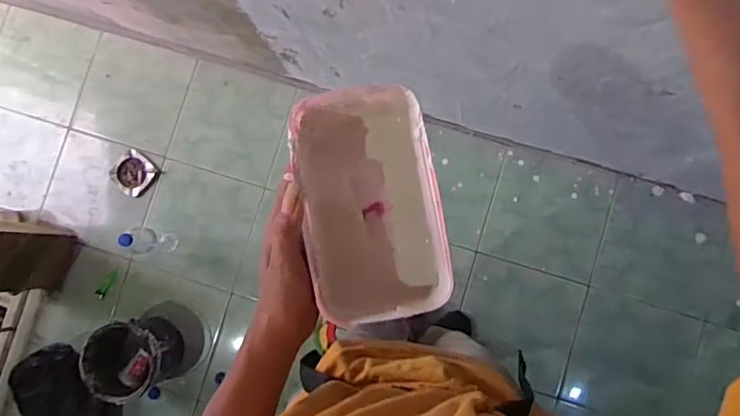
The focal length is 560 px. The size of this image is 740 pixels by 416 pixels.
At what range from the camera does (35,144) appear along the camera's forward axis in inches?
61.82

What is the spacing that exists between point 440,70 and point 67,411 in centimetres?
123.6

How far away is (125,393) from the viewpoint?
1.346 metres

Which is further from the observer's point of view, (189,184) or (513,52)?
(189,184)

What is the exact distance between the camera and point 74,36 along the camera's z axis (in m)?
1.592

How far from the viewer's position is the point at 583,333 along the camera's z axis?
4.613 feet

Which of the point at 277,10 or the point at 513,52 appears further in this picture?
the point at 277,10

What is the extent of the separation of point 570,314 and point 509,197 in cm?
33.0

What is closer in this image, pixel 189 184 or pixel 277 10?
pixel 277 10

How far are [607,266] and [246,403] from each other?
3.902 feet

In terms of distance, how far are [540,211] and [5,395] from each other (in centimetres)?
149.0

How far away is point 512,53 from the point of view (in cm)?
94.4

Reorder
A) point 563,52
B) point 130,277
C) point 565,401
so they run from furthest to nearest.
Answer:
point 130,277, point 565,401, point 563,52

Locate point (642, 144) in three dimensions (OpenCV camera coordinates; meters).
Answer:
(0.642, -0.149, 1.308)

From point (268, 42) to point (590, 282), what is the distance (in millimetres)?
981

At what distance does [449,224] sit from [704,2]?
113.3 cm

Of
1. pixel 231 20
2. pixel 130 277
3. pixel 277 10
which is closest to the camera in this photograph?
pixel 277 10

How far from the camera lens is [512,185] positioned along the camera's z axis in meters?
1.457

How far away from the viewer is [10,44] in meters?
1.600

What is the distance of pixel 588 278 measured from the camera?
1.411 m

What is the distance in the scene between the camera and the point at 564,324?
135.3cm

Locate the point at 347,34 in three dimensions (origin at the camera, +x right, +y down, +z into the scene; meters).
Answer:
(-0.043, -0.325, 1.037)

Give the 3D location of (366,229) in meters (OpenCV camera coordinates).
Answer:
(-0.003, 0.020, 0.507)
